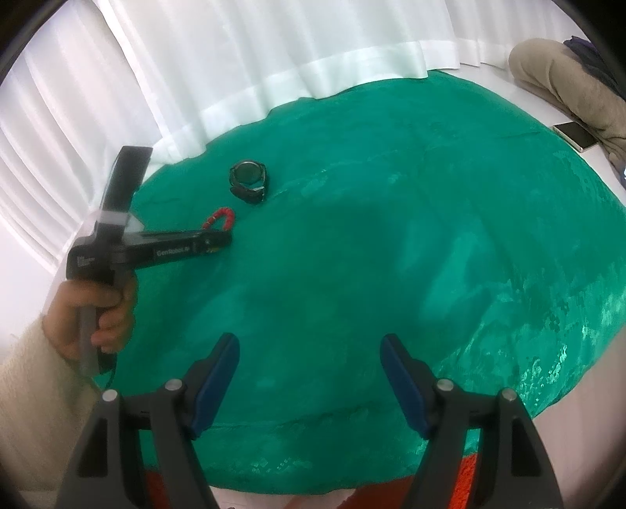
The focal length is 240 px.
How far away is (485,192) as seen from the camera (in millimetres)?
176

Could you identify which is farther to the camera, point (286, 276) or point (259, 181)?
point (259, 181)

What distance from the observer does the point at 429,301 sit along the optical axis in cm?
14.7

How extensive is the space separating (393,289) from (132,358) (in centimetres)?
30.2

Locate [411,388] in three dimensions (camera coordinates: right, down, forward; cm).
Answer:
(3.7, 4.2, 7.3)

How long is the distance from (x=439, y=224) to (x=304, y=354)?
14.9 centimetres

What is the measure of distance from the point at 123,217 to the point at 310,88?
1.620ft

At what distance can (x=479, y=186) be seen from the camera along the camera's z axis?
182 mm

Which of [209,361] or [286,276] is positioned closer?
[209,361]

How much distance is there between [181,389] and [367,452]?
0.112 m

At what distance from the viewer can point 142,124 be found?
460mm

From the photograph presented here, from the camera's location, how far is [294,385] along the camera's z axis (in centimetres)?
14.9

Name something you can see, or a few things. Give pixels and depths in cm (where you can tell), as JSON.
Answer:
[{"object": "phone", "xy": [575, 135]}, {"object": "watch", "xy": [248, 180], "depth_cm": 30.8}, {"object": "beige garment", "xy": [567, 82]}, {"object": "bracelet", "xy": [219, 213]}]

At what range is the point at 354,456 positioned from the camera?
0.111 m

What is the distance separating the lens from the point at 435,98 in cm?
30.1

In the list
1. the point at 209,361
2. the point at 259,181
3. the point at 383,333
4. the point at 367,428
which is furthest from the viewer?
the point at 259,181

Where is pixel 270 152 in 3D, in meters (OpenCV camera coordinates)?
(-0.062, -0.191, 0.355)

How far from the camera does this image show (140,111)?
42.7cm
